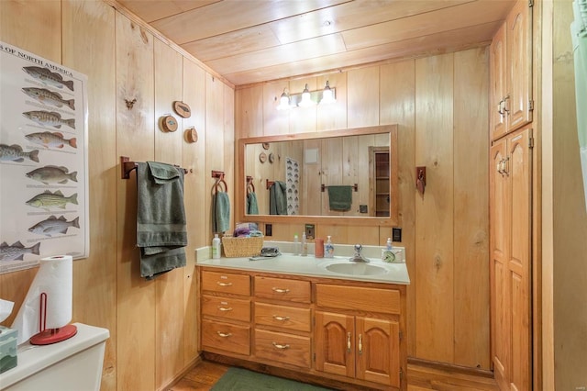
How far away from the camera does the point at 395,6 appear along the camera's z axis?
1577mm

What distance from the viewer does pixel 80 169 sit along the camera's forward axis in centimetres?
132

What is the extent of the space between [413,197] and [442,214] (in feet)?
0.78

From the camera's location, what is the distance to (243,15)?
1.63 meters

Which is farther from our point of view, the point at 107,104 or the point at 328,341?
the point at 328,341

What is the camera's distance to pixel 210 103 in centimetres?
230

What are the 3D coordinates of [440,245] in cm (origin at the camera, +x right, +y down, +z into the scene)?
(110, 37, 207)

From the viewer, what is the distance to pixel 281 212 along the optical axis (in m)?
2.50

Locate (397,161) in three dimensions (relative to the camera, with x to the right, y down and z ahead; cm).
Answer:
(81, -26, 216)

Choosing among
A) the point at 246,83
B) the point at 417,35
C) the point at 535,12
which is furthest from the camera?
the point at 246,83

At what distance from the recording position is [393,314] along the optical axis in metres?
1.65

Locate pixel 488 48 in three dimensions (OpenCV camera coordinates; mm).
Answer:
(1377, -1040, 1949)

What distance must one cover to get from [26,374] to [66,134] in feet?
3.13

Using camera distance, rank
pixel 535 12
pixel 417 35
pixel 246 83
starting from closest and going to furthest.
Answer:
pixel 535 12 → pixel 417 35 → pixel 246 83

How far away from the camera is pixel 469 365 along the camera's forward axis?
6.54 feet

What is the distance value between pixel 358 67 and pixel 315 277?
1687 mm

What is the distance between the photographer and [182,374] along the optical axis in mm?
1952

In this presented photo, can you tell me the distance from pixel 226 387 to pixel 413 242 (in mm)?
1682

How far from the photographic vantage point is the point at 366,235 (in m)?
2.23

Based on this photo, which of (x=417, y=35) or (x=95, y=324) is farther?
(x=417, y=35)

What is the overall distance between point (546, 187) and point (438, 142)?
2.85 ft

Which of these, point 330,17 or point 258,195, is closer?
point 330,17

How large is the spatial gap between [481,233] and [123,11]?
2.69m
